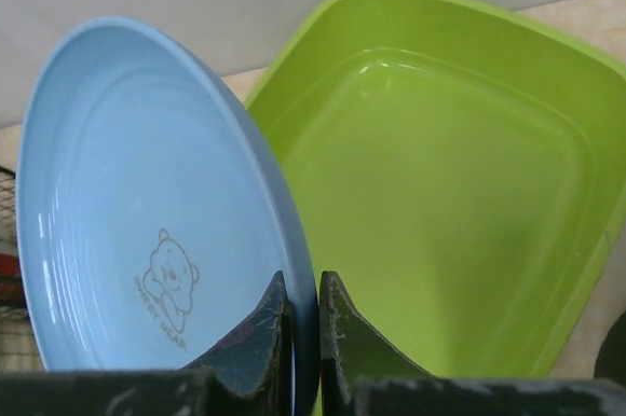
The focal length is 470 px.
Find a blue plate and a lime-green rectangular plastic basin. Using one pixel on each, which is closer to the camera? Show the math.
Blue plate: pixel (159, 223), depth ≈ 19.4 cm
Lime-green rectangular plastic basin: pixel (458, 126), depth ≈ 41.6 cm
Compare the depths: 19.4 < 41.6
Answer: blue plate
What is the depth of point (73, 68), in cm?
18.5
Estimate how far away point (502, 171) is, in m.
0.40
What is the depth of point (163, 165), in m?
0.18
